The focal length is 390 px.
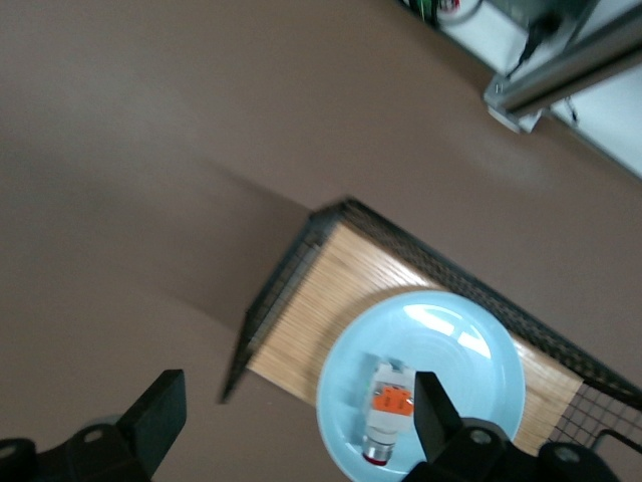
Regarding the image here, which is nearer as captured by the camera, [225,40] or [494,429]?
[494,429]

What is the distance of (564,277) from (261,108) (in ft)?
1.531

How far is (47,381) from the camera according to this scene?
0.470m

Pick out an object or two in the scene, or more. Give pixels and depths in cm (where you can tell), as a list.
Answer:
- basket (286, 276)
- button (388, 407): 32.5 cm
- plate (456, 350): 34.6 cm

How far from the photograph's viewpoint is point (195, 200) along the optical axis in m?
0.479

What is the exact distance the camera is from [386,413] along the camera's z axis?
12.82 inches

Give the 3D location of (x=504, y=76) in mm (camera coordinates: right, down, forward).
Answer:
(231, -216, 496)

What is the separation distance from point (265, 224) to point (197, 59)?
0.711 ft

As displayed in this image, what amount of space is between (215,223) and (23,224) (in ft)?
0.735

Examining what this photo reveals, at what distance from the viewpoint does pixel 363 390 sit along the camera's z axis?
13.29 inches

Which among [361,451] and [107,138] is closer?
[361,451]

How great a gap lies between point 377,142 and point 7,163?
445 mm

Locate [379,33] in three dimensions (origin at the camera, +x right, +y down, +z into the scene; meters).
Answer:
(0.071, -0.270, 0.492)

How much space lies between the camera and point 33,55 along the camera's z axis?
0.452 meters

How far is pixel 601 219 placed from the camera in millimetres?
537

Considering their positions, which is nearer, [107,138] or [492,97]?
[107,138]

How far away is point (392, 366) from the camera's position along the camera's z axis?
0.338 m

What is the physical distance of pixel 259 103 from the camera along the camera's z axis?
1.579ft
